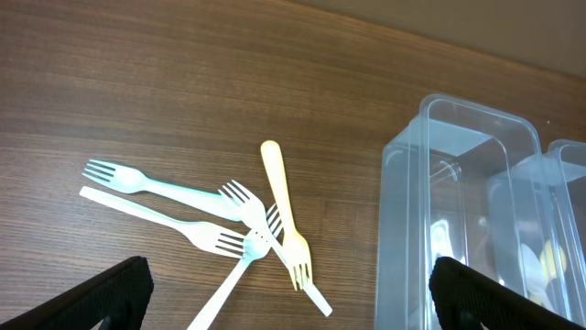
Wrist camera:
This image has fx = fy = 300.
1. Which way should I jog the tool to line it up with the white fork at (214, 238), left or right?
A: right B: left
B: left
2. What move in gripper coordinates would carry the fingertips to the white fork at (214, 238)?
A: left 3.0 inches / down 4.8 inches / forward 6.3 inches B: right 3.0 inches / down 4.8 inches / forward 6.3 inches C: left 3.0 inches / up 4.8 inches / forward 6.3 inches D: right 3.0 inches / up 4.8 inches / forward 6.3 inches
A: left 3.0 inches / down 4.8 inches / forward 6.3 inches
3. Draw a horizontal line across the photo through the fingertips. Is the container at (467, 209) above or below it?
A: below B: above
B: above
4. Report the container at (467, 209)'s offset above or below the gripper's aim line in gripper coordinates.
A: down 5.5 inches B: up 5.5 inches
A: down 5.5 inches
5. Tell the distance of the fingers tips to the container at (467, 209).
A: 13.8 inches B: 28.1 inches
A: 13.8 inches
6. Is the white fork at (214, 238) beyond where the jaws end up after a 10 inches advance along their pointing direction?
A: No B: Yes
A: No
